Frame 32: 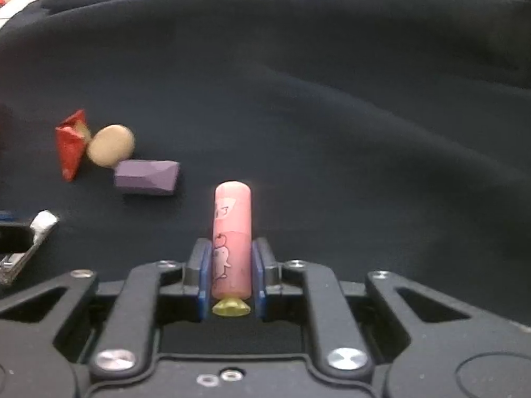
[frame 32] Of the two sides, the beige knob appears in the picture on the left.
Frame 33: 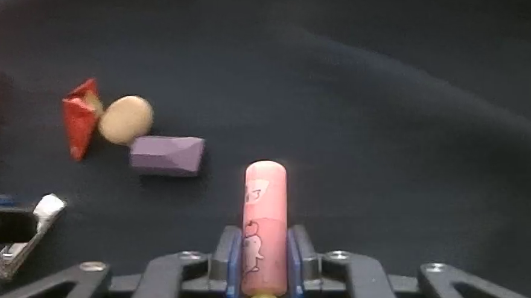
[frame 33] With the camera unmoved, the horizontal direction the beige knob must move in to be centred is right.
